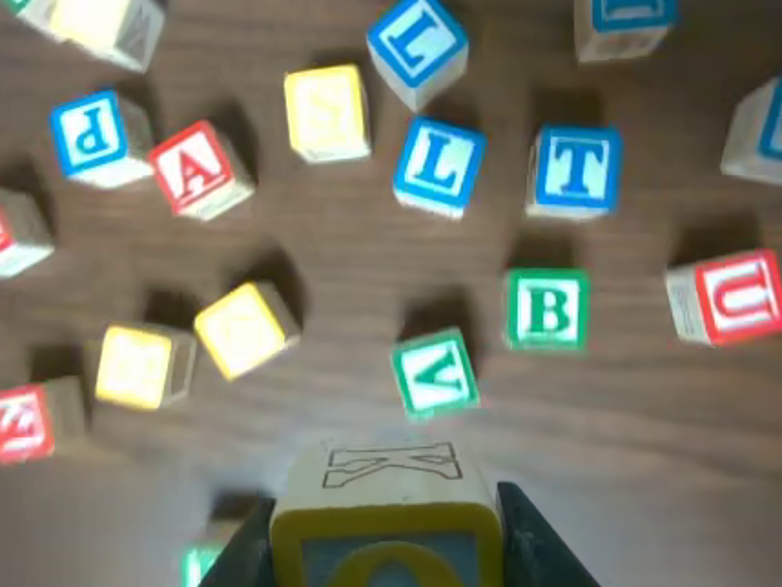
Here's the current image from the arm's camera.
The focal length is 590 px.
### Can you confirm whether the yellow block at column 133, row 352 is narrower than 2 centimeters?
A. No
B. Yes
A.

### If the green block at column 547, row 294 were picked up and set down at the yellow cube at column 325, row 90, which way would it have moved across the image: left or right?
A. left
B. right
A.

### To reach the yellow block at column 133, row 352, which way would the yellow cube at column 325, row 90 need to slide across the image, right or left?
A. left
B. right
A.

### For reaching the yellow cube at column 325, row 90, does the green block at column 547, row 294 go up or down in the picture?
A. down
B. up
B.

